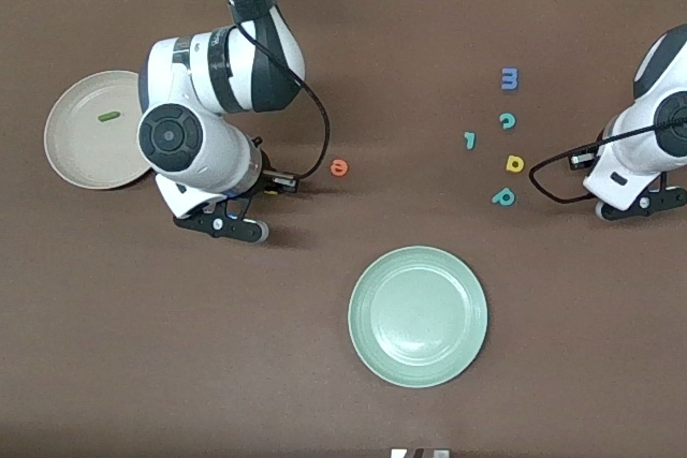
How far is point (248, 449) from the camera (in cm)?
97.2
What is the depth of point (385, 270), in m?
1.041
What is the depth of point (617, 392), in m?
0.998
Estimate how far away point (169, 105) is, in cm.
72.9
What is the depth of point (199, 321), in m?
1.030
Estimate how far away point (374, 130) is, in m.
1.131
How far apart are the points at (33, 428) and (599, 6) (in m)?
1.078
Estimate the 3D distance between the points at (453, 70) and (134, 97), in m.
0.523
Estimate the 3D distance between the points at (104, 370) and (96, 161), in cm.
31.9
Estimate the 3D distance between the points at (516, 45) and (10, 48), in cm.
85.0
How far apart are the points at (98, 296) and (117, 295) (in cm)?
2.8
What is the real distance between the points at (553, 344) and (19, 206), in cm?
84.1
